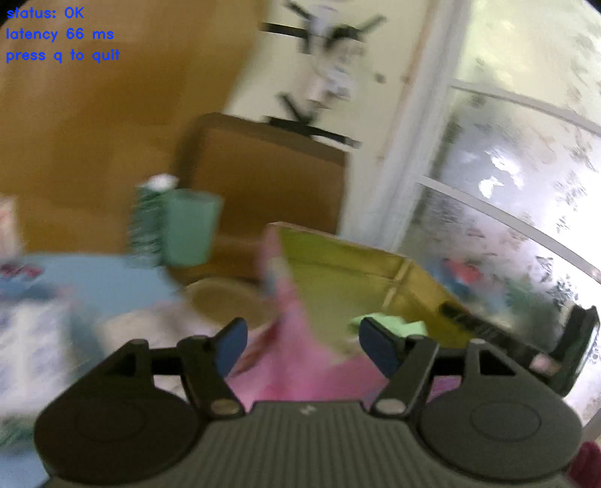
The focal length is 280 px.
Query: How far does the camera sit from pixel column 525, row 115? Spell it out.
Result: thirty-nine centimetres
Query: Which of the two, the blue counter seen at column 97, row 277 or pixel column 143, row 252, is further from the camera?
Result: pixel column 143, row 252
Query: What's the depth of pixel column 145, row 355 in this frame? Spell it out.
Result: eight centimetres
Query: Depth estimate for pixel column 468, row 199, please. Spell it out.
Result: fifty-two centimetres
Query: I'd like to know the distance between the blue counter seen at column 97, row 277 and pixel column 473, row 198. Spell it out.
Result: sixty-seven centimetres
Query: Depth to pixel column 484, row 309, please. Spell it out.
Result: forty-nine centimetres
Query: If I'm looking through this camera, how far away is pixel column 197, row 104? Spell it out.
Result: thirty-five centimetres
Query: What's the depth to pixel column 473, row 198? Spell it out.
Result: fifty-one centimetres
